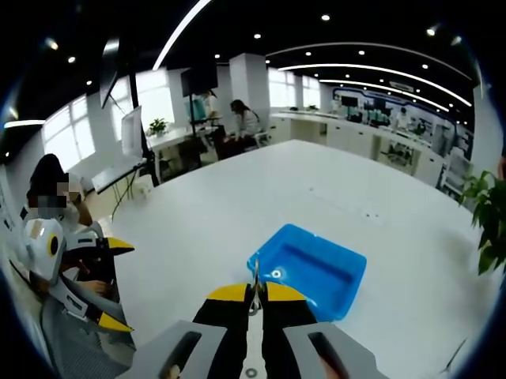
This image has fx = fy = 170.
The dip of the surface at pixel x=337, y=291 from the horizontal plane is 1°.
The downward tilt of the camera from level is 29°.
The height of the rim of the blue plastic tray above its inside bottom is 1.9 inches.
